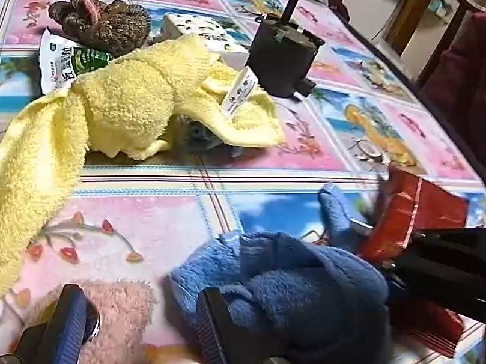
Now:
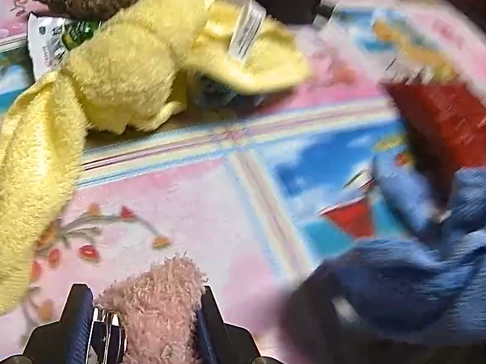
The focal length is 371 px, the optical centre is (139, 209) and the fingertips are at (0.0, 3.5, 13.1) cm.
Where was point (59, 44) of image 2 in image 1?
[68, 63]
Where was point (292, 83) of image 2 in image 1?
[267, 145]
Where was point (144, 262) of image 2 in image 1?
[117, 271]
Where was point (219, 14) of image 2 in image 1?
[219, 71]
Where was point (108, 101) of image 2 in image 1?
[111, 125]
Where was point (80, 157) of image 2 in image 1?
[79, 168]
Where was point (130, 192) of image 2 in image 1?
[112, 208]
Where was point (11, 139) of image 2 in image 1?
[19, 139]
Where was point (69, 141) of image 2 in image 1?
[73, 152]
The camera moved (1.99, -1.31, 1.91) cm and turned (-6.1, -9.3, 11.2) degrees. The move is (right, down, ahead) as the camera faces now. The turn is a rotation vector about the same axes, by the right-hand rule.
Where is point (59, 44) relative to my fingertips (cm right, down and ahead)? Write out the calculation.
Same point in image 1: (68, 63)
Lens distortion: large, but it mostly cancels out here
With the camera's turn undone = (68, 63) rotated by (6.1, 9.3, -11.2) degrees = (96, 31)
Shift in x = 96 − 59 = 37 px
Pixels from centre = 96 − 139 = -43 px
Depth = (focal length × move right − pixels from centre × move ahead) / shift = (371 × 1.99 − (-43) × 1.91) / 37 = (738.29 − (-82.13)) / 37 = 820.42 / 37 = 22.2 cm
Right of the camera ≈ -5.2 cm
Down from the camera ≈ -10.8 cm
Offset = (right, down, depth) − fingertips = (-5.2, -10.8, 22.2) − (0.0, 3.5, 13.1) = (-5.2, -14.3, 9.1) cm
Between the fingers? no
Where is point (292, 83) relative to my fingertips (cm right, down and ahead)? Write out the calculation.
Same point in image 1: (267, 145)
Lens distortion: too large to triangulate
Depth by eye ≈ 18.8 cm
Right of the camera ≈ 8.7 cm
Down from the camera ≈ -7.1 cm
Offset = (right, down, depth) − fingertips = (8.7, -7.1, 18.8) − (0.0, 3.5, 13.1) = (8.7, -10.6, 5.7) cm
Between the fingers? no
